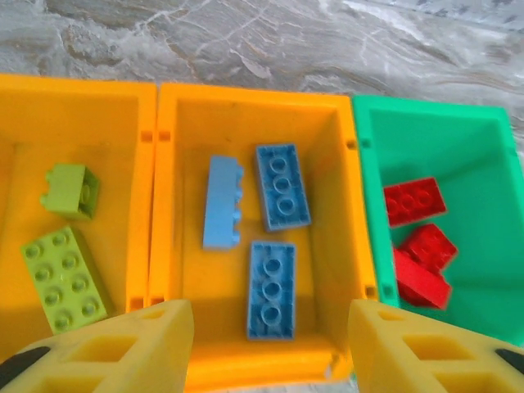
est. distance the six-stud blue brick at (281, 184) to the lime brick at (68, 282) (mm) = 155
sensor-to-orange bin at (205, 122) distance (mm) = 212
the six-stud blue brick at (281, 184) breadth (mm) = 33
